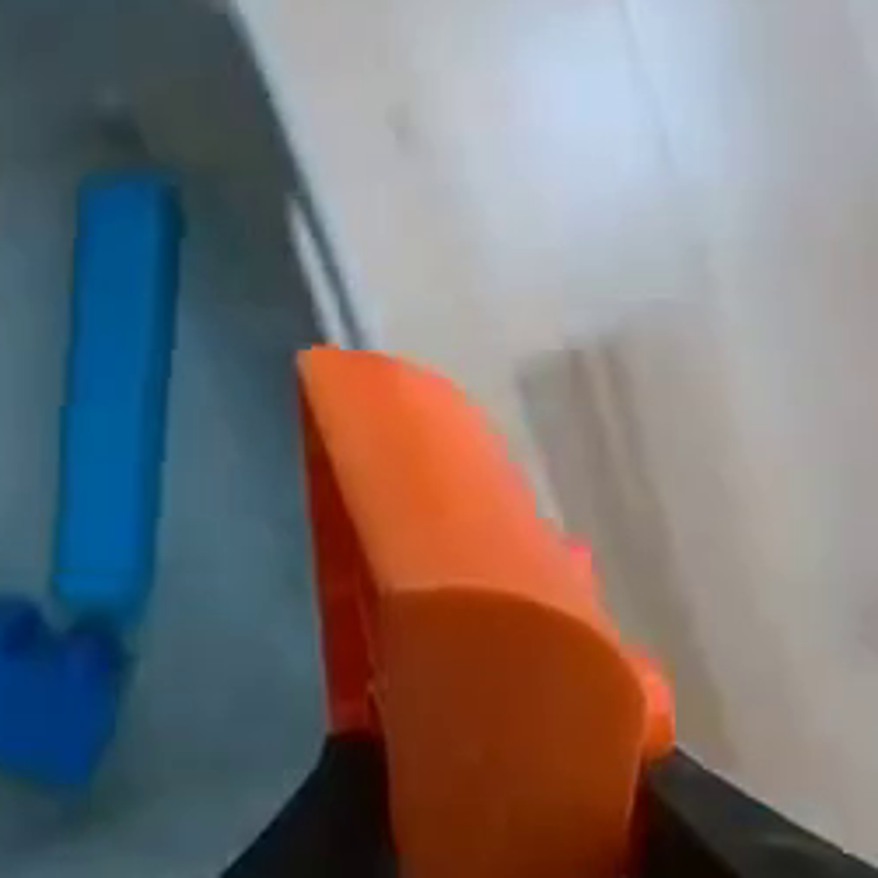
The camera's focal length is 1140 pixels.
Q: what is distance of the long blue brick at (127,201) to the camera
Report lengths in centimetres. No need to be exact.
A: It's 20 cm away.
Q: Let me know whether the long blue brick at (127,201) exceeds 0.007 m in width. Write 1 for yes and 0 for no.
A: 1
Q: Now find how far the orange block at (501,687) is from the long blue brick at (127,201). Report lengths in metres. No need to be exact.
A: Roughly 0.15 m.
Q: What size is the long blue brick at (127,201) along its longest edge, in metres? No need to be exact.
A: Somewhere around 0.08 m.
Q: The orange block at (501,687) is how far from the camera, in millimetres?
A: 85 mm.
